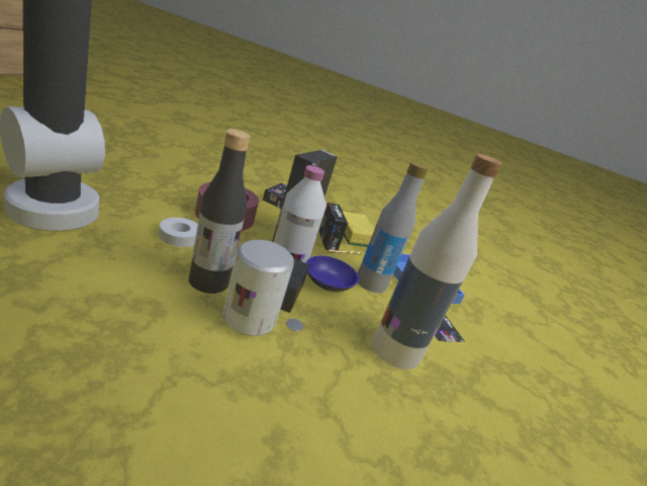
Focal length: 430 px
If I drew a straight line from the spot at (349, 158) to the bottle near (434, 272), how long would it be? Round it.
approximately 99 centimetres
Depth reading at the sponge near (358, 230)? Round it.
approximately 88 centimetres
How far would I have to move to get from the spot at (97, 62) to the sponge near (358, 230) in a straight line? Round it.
approximately 135 centimetres
